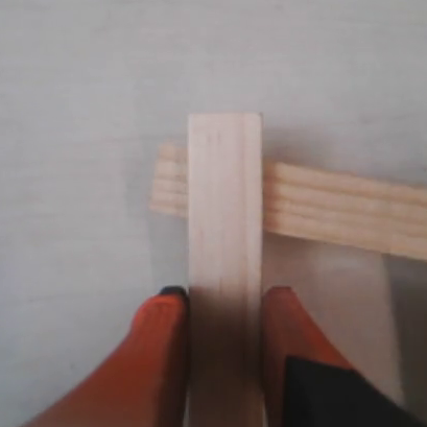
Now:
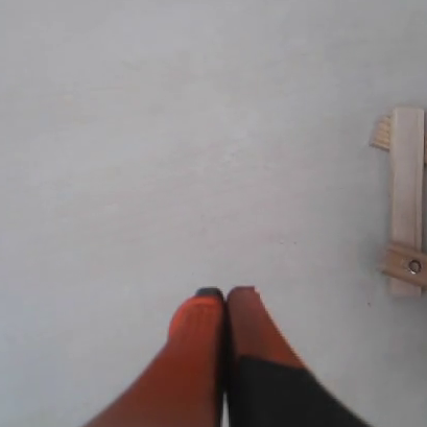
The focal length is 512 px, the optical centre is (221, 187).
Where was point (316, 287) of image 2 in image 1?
out of view
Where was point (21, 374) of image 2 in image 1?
out of view
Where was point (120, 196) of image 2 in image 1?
out of view
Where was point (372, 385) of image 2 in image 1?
out of view
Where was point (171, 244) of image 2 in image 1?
out of view
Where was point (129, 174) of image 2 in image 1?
out of view
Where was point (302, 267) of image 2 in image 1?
out of view
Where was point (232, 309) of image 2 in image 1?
on the gripper
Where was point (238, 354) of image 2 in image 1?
on the gripper
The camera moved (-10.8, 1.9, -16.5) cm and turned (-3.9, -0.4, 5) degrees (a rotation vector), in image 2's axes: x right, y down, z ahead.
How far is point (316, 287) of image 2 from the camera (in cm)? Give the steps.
Same point in image 1: out of view, so can't triangulate
Estimated depth ≈ 28.9 cm
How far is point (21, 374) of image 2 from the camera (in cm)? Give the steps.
Same point in image 1: out of view, so can't triangulate
Estimated depth ≈ 25.5 cm
